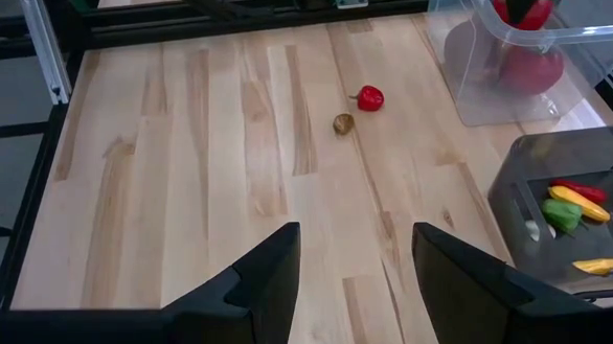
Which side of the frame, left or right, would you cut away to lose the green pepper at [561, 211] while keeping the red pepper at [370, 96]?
Right
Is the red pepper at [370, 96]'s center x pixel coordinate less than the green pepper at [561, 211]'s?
Yes
